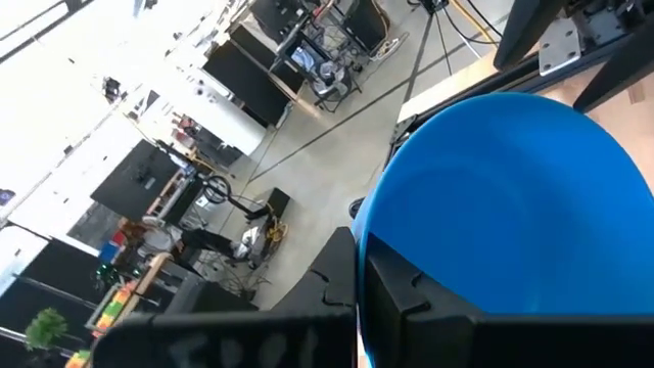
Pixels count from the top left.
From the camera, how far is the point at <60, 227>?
397.6 centimeters.
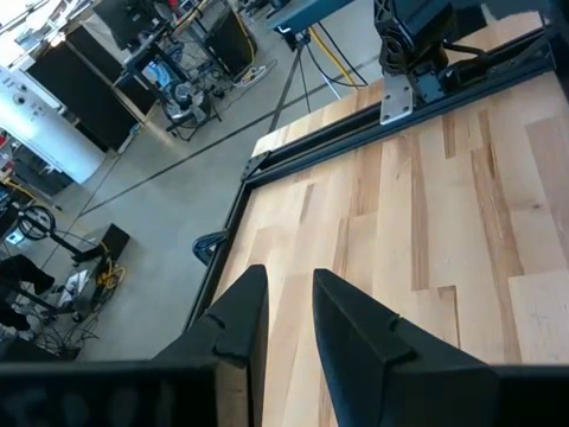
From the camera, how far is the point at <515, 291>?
34.5 centimeters.
